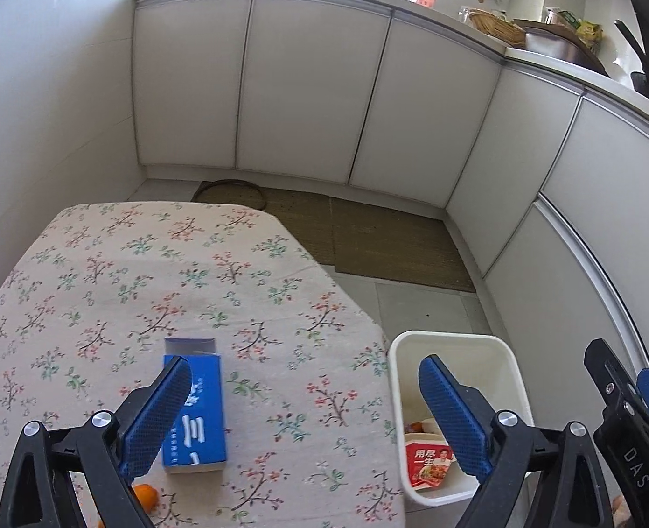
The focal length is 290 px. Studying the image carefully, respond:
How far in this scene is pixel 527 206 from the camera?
62.1 cm

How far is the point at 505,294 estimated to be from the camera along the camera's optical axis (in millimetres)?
683

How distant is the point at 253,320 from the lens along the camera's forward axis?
0.33m

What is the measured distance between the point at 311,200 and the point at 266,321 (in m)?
0.78

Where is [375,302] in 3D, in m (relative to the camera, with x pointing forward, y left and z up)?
(0.759, -0.138, -0.101)

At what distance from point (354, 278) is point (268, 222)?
0.40m

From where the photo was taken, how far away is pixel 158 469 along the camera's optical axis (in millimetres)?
182

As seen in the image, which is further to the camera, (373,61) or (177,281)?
(373,61)

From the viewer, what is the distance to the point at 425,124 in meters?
0.85

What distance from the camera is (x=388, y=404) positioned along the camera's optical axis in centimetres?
28.7

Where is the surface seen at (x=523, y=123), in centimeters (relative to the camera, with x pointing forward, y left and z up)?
(61.2, -58.2, 41.5)

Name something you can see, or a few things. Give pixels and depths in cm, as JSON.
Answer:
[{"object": "floral tablecloth", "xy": [120, 293], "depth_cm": 30.4}]

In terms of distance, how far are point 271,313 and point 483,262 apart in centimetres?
72.7

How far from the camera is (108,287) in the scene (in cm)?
30.3

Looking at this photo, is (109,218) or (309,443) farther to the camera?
(109,218)

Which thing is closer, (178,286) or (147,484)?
(147,484)

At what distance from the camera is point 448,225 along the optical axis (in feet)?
3.67

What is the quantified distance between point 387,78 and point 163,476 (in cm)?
101.9
